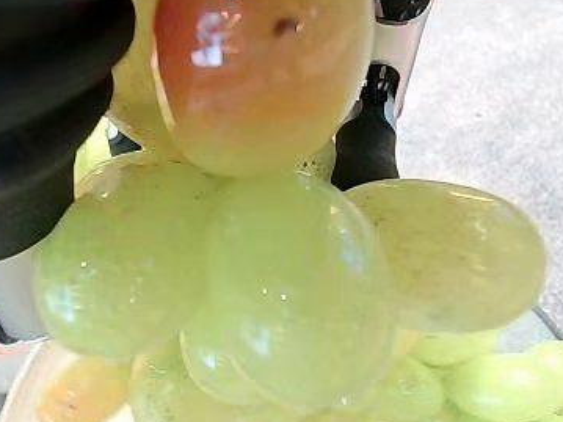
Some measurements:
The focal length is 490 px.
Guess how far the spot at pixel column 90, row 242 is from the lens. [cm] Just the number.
7.1

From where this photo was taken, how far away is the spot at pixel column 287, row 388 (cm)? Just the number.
7.4

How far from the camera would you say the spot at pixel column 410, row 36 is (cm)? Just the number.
14.6

